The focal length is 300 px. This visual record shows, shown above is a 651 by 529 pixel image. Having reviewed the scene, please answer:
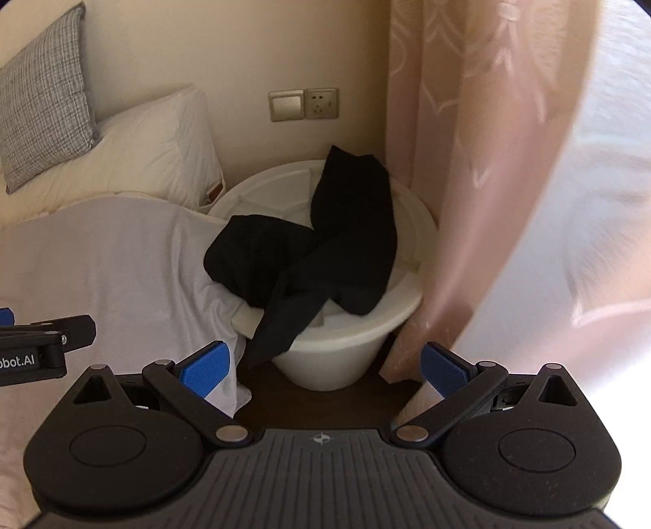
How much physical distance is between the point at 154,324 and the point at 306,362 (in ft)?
1.129

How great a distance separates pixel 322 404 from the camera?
2.965 ft

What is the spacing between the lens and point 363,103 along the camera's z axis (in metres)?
0.665

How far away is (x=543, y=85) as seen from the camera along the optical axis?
22.1cm

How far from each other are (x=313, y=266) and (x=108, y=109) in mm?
707

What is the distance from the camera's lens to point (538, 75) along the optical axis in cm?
21.3

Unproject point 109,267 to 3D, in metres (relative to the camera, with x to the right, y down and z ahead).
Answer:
(-0.381, -0.018, 0.434)

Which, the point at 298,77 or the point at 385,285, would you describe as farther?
the point at 298,77

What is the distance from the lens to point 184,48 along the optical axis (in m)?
0.492

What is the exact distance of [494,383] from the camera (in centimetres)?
7.5

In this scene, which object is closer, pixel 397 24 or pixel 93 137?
pixel 397 24

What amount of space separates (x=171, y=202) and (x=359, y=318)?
1.607 ft

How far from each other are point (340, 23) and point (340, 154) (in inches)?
13.20

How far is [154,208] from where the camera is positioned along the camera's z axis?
532 millimetres

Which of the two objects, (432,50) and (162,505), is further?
(432,50)

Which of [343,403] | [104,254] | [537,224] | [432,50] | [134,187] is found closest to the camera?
[537,224]

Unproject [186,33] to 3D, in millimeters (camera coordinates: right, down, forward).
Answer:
(-317, -550, 463)

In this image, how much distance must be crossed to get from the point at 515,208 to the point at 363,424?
2.526 feet

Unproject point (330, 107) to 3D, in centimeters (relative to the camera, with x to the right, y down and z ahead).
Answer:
(0.6, -42.3, 67.1)

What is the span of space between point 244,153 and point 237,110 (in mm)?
129

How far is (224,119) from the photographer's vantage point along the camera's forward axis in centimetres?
66.2

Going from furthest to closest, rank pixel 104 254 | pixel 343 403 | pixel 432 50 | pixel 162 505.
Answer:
pixel 343 403 > pixel 104 254 > pixel 432 50 > pixel 162 505

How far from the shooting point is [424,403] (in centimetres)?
58.1
